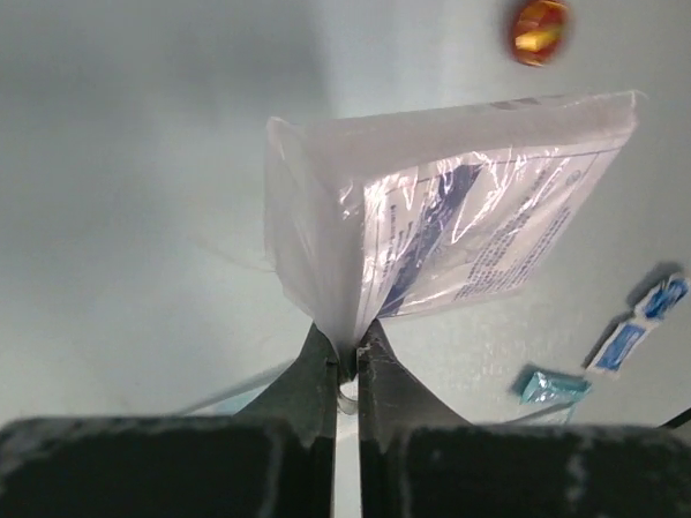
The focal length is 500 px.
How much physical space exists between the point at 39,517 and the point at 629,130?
148 mm

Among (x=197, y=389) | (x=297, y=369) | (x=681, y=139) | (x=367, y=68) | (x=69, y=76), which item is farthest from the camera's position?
(x=681, y=139)

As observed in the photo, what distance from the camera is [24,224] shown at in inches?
6.06

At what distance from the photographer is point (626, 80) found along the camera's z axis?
235mm

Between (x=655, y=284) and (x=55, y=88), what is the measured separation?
1.170 feet

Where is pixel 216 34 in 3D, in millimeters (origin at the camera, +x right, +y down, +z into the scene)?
(-39, -69, 153)

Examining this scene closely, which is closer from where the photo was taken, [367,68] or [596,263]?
[367,68]

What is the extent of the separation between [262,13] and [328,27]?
0.074 feet

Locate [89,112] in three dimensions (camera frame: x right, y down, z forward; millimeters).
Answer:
(-75, -43, 148)

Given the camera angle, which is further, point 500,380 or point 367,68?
point 500,380

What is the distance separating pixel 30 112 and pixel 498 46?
0.165 m

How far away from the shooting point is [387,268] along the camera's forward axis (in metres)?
0.114

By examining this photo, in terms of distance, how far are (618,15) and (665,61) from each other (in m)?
0.046

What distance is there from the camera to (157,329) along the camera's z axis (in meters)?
0.189

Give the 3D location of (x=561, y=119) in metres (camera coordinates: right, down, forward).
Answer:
(0.054, -0.035, 0.124)

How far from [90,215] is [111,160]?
1.9 centimetres

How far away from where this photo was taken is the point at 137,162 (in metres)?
0.160

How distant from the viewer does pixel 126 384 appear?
0.193 m

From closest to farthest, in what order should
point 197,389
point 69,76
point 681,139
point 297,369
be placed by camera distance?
1. point 297,369
2. point 69,76
3. point 197,389
4. point 681,139

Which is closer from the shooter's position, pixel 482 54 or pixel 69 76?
pixel 69 76

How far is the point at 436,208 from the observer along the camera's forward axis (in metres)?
0.112

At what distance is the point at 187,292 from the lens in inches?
7.36

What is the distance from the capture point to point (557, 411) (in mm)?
350
